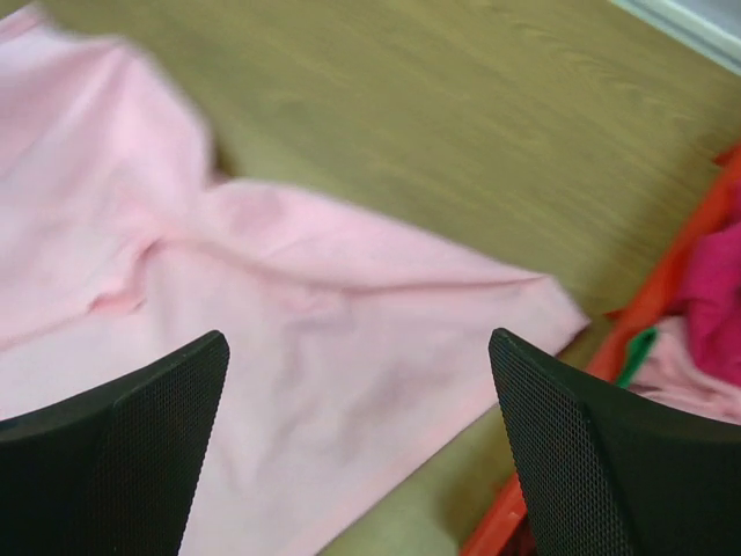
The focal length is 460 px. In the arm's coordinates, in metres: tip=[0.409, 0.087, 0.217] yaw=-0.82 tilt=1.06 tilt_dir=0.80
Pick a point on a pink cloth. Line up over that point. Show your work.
Pink cloth: at (356, 317)
Where the gripper would land: (389, 356)
Error right in the image ≈ -0.026 m
Error up in the image ≈ 0.030 m
Image right, in the arm's axes = (cos(yaw), sin(yaw)) = (cos(-0.82), sin(-0.82)) = (0.682, -0.731)
Image up, in the arm's axes = (-sin(yaw), cos(yaw)) = (0.731, 0.682)
Move = error right × image right + error up × image up = -0.026 × (0.682, -0.731) + 0.030 × (0.731, 0.682) = (0.004, 0.039) m
Goal = tip + move = (0.409, 0.087) + (0.004, 0.039) = (0.413, 0.126) m
Distance to move = √(0.004² + 0.039²) = 0.039 m
Lined up before moving (within 0.02 m)? 0.039 ≥ 0.02, so no
